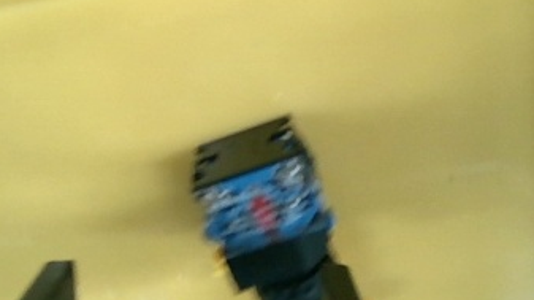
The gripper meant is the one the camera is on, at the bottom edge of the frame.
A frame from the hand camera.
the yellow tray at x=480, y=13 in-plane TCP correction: 8 centimeters right, 7 centimeters up
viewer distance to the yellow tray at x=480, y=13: 19 centimeters
